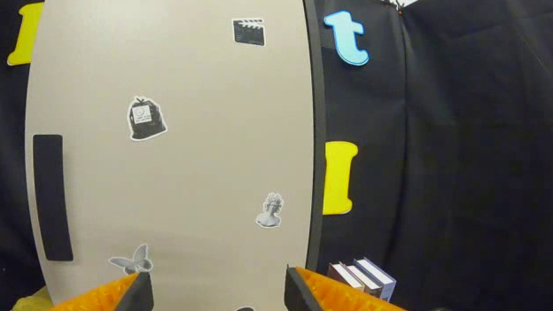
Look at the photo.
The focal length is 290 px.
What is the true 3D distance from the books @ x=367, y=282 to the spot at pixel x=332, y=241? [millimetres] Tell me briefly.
Best guess: 177 millimeters.
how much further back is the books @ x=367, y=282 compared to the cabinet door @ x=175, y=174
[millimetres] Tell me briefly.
Roughly 91 millimeters farther from the camera.
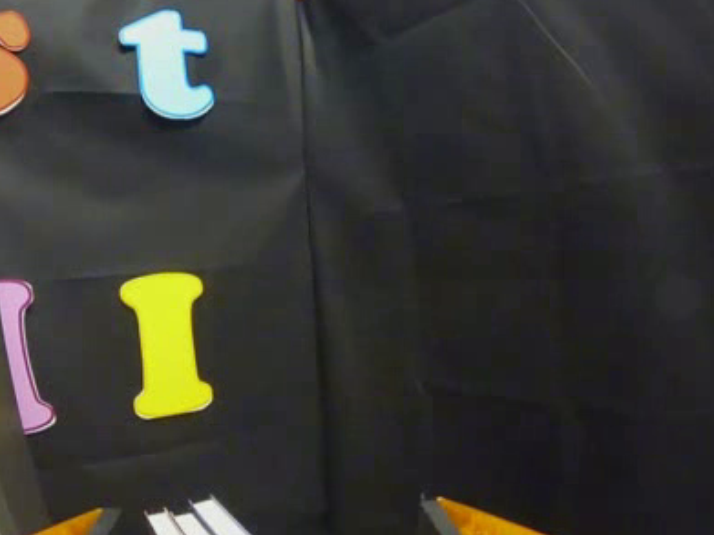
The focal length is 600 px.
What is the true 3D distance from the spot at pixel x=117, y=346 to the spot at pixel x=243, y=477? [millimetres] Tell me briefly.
Best guess: 145 millimeters.
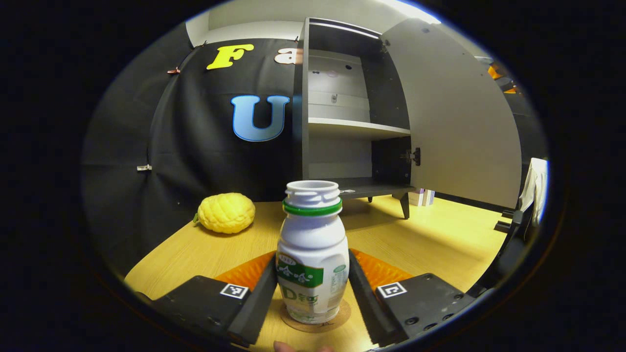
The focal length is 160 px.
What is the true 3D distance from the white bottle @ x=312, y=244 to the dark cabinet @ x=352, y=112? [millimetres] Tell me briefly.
Best guess: 741 millimeters.
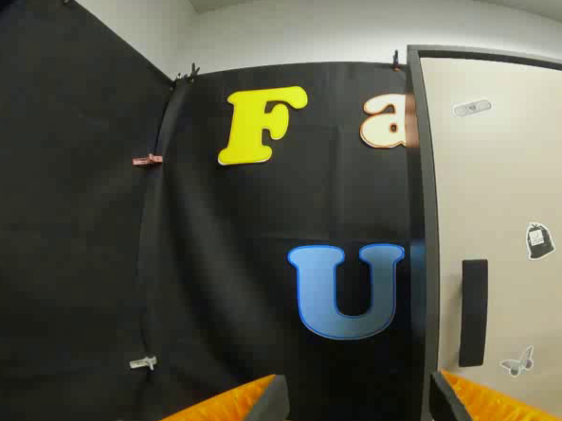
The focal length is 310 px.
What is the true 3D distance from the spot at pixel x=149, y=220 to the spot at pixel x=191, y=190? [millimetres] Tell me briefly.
Best guess: 179 millimeters.
